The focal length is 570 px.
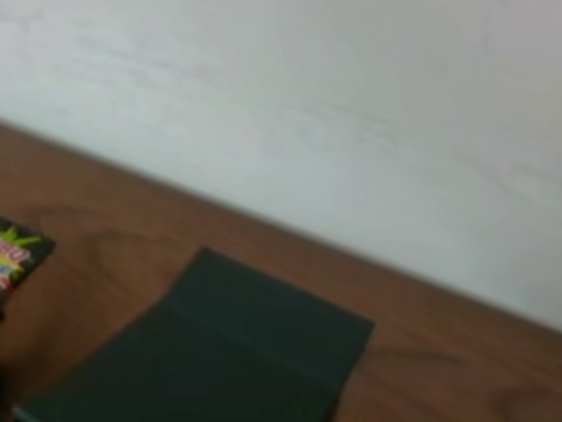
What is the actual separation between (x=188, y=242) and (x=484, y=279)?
0.307 metres

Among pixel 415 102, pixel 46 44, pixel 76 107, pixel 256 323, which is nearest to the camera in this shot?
pixel 415 102

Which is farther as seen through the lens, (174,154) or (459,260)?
(174,154)

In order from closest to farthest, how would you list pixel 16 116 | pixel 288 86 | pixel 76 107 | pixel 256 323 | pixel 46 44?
1. pixel 288 86
2. pixel 256 323
3. pixel 46 44
4. pixel 76 107
5. pixel 16 116

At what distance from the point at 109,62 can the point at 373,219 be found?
0.323 metres

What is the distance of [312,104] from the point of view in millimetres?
515

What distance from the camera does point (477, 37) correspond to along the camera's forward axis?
40.6cm

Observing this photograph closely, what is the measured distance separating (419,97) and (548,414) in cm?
29.3

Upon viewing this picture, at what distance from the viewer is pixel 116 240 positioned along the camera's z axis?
0.620 m

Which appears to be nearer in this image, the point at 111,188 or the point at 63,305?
the point at 63,305

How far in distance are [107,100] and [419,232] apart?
37.5 centimetres

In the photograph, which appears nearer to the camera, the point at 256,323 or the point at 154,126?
the point at 256,323

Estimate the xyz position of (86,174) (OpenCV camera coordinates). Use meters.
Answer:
(-0.235, -0.044, 0.687)

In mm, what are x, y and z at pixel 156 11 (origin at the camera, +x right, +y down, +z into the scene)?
(-114, -183, 532)

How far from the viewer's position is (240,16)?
0.491 m

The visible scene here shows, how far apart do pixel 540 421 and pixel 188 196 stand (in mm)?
422

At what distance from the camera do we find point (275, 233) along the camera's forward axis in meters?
0.618

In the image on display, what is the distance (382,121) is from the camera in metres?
0.492

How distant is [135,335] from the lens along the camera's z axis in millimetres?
517

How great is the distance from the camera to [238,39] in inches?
19.97

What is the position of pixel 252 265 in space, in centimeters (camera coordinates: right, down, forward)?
(-2.9, 5.7, 59.3)

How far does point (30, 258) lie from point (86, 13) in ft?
0.851

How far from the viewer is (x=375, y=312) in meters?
0.553
